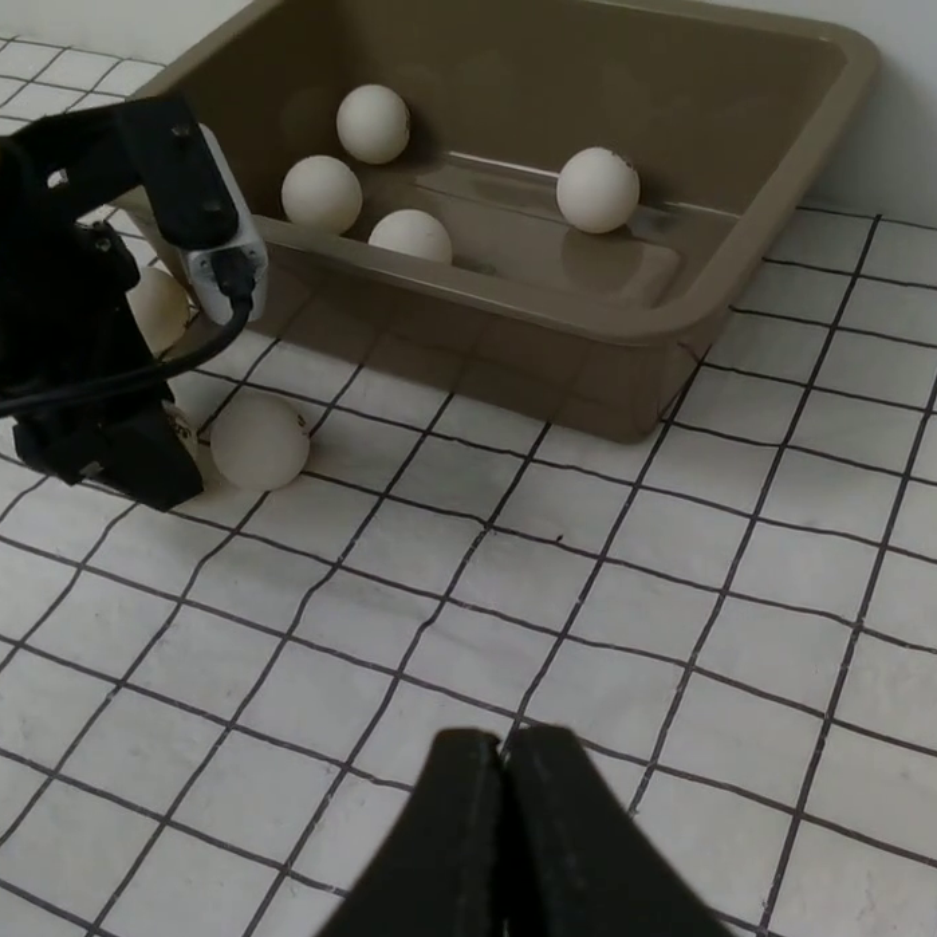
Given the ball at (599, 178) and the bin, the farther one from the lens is the ball.
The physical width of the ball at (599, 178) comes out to 1.6 inches.
